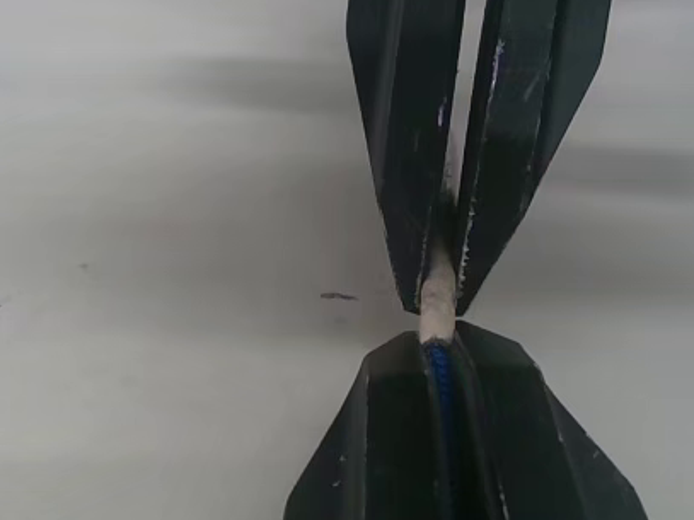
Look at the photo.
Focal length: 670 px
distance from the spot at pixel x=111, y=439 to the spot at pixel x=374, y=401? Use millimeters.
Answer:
55 millimeters
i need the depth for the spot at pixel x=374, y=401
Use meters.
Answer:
0.070 meters
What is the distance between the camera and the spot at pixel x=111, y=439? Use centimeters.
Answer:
10.6 centimeters
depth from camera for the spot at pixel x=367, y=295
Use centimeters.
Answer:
11.5 centimeters
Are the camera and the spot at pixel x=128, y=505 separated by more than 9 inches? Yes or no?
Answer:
No
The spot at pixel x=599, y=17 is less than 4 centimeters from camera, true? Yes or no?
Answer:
No
